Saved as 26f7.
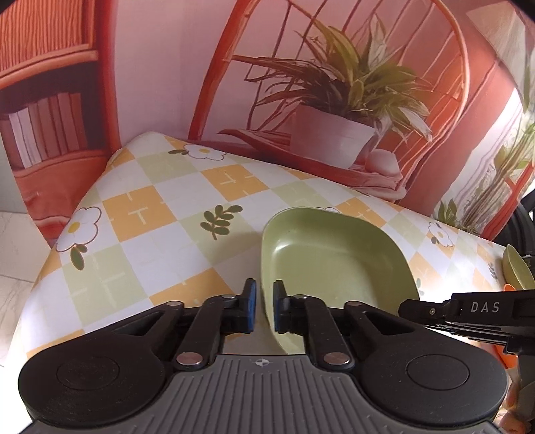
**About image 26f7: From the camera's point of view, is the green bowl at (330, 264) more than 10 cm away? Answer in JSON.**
{"answer": true}

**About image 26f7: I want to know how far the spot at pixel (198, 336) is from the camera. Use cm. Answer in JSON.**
{"answer_cm": 6.9}

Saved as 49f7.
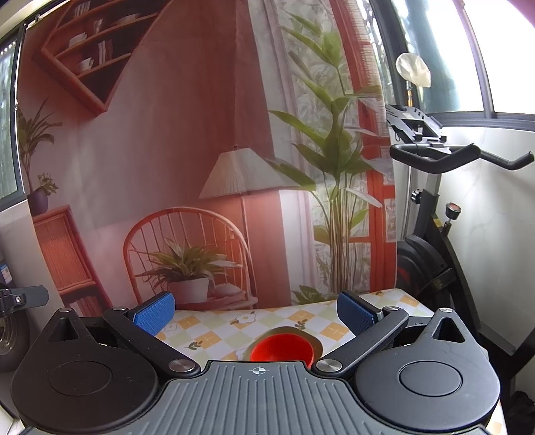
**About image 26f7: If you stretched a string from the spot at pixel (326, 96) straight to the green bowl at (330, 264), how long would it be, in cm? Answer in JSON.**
{"answer_cm": 24.1}

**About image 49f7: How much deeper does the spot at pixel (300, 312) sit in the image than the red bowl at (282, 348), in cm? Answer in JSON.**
{"answer_cm": 20.1}

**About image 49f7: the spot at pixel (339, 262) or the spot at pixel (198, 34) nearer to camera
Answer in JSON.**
{"answer": "spot at pixel (198, 34)"}

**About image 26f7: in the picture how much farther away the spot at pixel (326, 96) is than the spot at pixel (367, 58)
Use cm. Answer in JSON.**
{"answer_cm": 5.3}

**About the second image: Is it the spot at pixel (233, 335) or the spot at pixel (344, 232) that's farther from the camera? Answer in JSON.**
{"answer": "spot at pixel (344, 232)"}

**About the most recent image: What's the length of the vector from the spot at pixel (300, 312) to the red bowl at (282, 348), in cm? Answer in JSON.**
{"answer_cm": 21.3}

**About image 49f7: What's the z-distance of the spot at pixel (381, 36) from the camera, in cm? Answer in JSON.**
{"answer_cm": 101.0}

